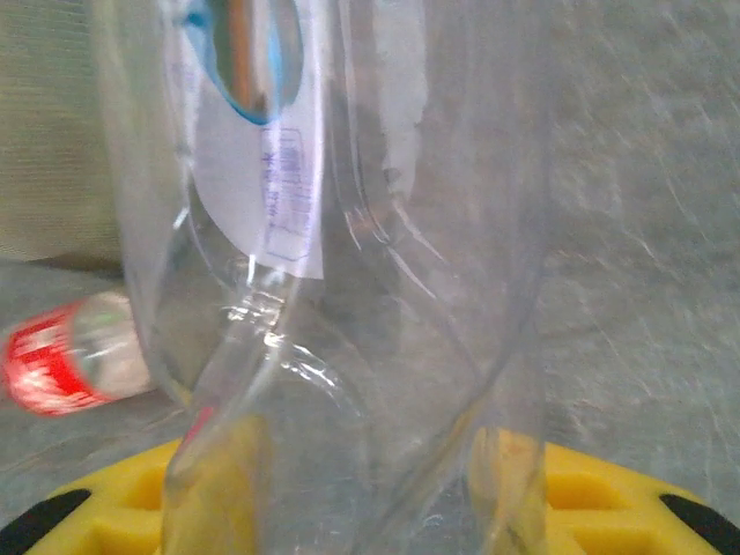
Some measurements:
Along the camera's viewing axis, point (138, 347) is 253 mm out.
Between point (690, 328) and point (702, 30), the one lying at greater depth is point (702, 30).
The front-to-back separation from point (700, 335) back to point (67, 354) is 30 mm.
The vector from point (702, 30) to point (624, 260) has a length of 128 mm.
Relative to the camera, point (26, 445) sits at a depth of 299 mm.
